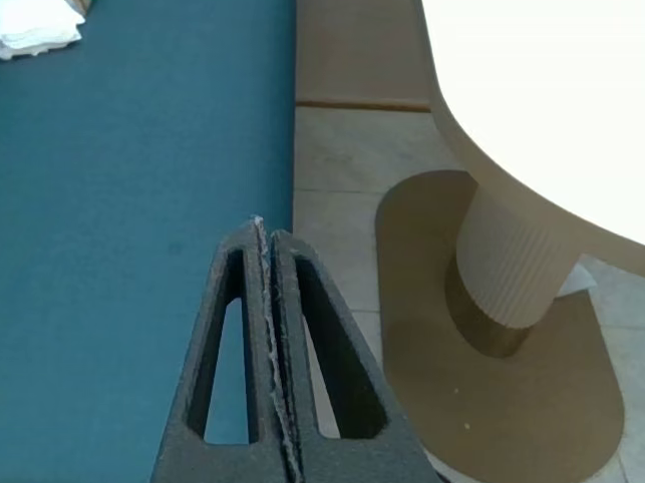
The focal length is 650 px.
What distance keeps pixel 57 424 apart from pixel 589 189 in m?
0.466

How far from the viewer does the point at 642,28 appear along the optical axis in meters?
0.524

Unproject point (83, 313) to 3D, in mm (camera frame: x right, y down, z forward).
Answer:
(-247, 74, 648)

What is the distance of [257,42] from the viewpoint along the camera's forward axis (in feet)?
3.382

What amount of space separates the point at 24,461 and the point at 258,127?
1.717 feet

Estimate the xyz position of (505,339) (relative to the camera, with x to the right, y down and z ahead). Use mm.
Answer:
(288, 160, 1124)

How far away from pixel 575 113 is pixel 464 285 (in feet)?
2.360

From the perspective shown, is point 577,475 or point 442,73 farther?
point 577,475

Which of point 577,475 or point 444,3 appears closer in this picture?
point 444,3

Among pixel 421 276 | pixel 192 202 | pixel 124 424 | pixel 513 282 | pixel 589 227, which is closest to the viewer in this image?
pixel 589 227

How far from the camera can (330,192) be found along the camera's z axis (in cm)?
144.5

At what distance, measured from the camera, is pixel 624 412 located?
3.777 feet

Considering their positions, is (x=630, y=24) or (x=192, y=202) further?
(x=192, y=202)

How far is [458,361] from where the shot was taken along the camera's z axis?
1165 mm

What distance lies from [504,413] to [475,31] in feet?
2.488

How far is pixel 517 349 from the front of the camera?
1.164 meters

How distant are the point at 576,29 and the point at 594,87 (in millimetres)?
71

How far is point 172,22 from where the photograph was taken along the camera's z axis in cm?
105.6

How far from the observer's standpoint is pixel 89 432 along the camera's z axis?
0.567 meters

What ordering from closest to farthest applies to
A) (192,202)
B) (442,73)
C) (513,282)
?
(442,73) → (192,202) → (513,282)

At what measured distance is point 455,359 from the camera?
116.4cm

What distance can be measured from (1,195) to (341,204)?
79.5cm

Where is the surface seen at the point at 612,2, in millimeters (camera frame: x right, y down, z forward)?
(212, -179, 547)
